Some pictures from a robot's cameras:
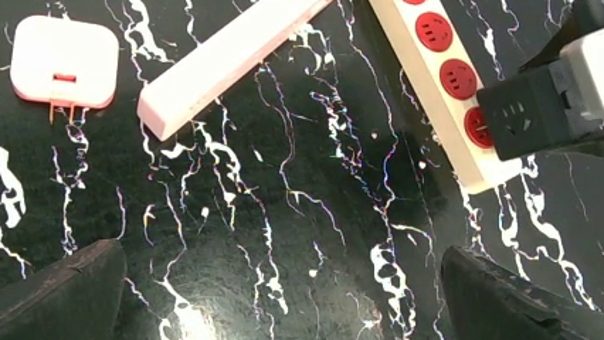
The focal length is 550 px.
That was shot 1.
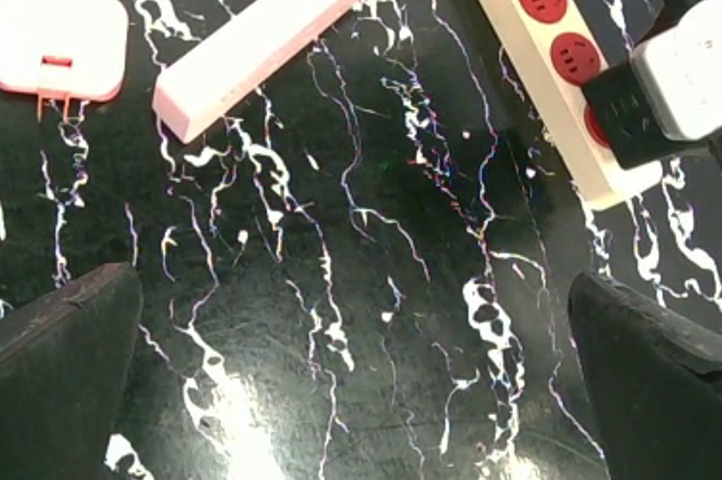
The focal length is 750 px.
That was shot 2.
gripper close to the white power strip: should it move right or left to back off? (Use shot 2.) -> left
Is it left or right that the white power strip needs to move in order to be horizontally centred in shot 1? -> left
